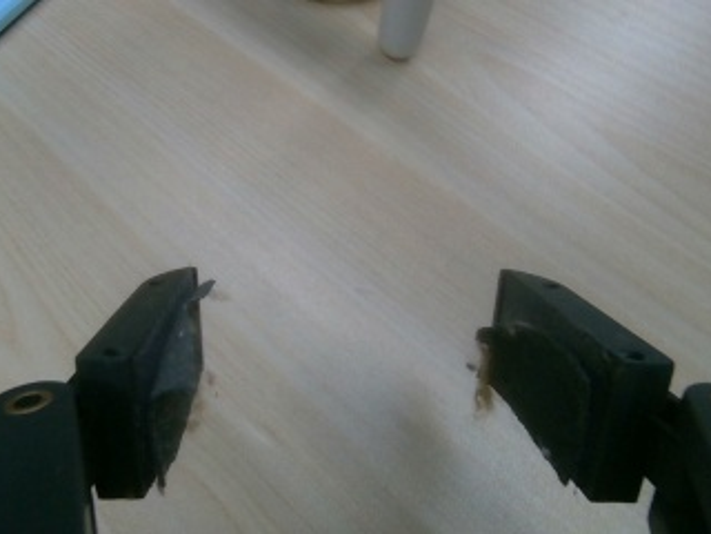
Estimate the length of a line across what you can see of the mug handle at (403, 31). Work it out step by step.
True size ≈ 1.6 cm
Endpoints: (378, 31), (423, 31)
Apparent size = 423 − 378 = 45 px
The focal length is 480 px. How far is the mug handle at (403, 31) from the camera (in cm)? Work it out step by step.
Depth = focal length × true size ÷ apparent size = 480 × 1.6 ÷ 45 = 17.1 cm
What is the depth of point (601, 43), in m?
0.192
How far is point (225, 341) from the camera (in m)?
0.140
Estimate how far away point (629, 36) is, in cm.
19.4
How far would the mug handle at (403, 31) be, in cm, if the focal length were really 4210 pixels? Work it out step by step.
Depth = focal length × true size ÷ apparent size = 4210 × 1.6 ÷ 45 = 149.7 cm
